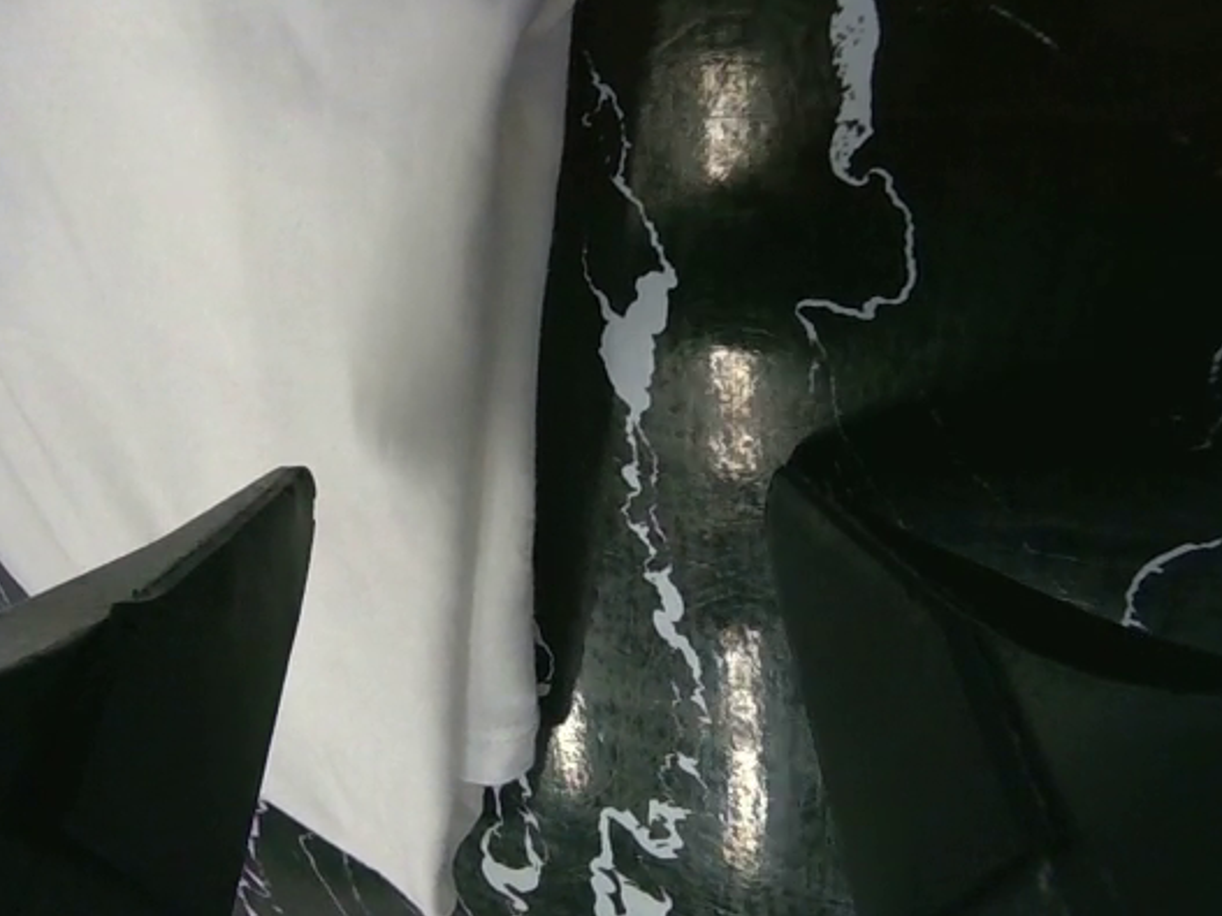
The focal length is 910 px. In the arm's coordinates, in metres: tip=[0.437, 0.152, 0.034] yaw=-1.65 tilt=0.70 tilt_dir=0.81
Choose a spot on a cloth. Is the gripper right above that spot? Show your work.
Cloth: at (184, 163)
Where the gripper would land: (610, 428)
Offset right in the picture ≈ -0.074 m
Offset up in the picture ≈ 0.046 m
Picture right, in the arm's axes = (cos(yaw), sin(yaw)) = (cos(-1.65), sin(-1.65)) = (-0.079, -0.997)
Picture up, in the arm's axes = (-sin(yaw), cos(yaw)) = (0.997, -0.079)
Move = offset right × picture right + offset up × picture up = -0.074 × (-0.079, -0.997) + 0.046 × (0.997, -0.079) = (0.052, 0.070) m
Target = tip + move = (0.437, 0.152) + (0.052, 0.070) = (0.489, 0.222) m
Distance to move = √(0.052² + 0.070²) = 0.087 m
Lined up (within 0.02 m)? 0.087 ≥ 0.02, so no
